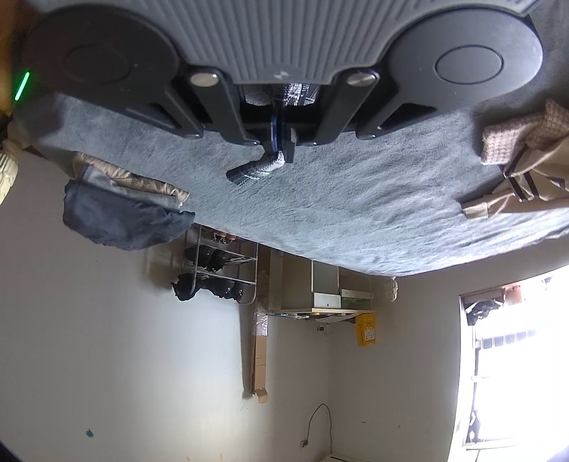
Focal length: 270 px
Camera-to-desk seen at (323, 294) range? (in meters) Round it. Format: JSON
{"answer_m": 1.7}

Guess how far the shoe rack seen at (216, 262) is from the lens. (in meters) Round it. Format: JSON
{"answer_m": 1.5}

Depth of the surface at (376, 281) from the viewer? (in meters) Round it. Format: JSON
{"answer_m": 2.0}

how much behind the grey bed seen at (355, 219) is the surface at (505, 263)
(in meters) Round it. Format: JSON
{"answer_m": 0.8}

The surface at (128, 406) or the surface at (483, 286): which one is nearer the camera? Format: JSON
{"answer": "surface at (128, 406)"}

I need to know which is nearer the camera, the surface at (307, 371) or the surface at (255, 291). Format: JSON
{"answer": "surface at (255, 291)"}

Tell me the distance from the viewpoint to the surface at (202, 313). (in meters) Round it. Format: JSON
{"answer_m": 1.6}

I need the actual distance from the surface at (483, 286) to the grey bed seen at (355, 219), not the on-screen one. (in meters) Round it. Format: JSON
{"answer_m": 1.7}

